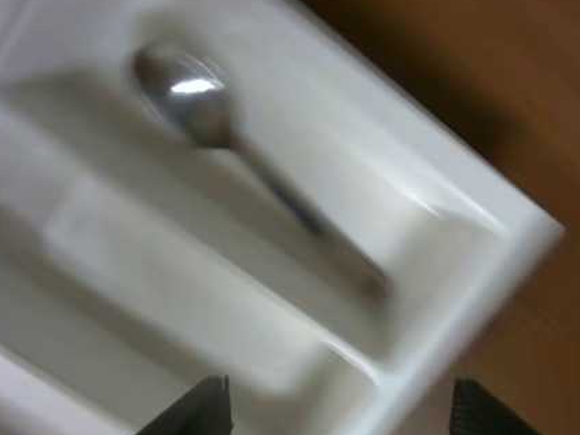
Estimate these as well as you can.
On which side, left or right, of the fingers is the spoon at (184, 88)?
Left, no doubt.
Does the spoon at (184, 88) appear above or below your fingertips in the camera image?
In the camera image, the spoon at (184, 88) is above the fingertips.
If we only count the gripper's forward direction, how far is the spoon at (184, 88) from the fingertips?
That'd be 0.186 m.
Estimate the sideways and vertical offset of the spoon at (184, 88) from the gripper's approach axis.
It's 0.085 m to the left and 0.043 m up.
